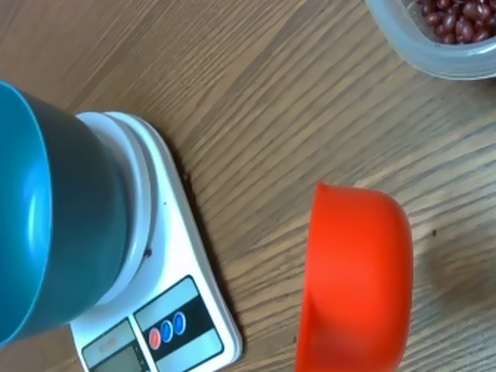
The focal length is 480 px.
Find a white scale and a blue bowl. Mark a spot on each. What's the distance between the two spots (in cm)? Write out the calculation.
White scale: at (157, 338), depth ≈ 33.3 cm
Blue bowl: at (28, 214), depth ≈ 37.2 cm
Offset in the image plane ≈ 14.5 cm
Depth offset = 37.2 - 33.3 = 3.9 cm
Distance = sqrt(offset in the image plane^2 + depth offset^2) = sqrt(14.5^2 + 3.9^2) = 15.0 cm
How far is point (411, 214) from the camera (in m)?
0.253
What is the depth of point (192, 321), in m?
0.314
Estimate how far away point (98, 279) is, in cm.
30.0
